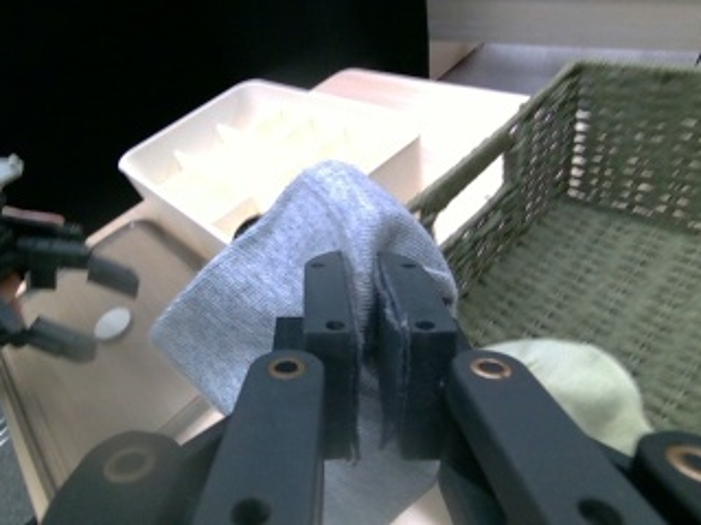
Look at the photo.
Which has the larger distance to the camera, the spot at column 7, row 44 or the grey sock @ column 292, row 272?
The spot at column 7, row 44 sits farther back.
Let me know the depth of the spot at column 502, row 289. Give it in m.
About 0.353 m from the camera.
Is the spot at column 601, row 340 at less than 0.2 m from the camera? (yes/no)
no
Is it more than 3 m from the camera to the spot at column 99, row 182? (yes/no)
no
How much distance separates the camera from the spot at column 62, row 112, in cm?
Roughly 113.3 cm.
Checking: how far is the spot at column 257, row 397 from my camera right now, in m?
0.062 m.
